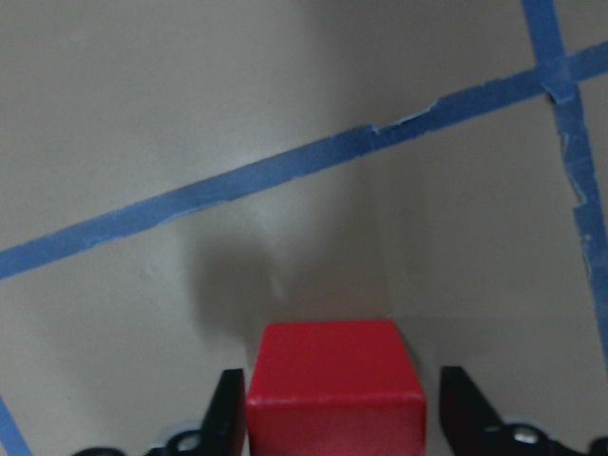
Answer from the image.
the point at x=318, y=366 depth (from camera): 13 cm
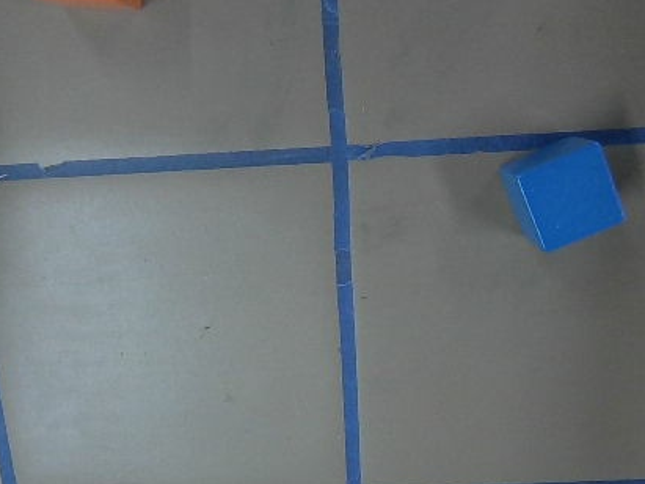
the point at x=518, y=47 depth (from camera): 44 cm
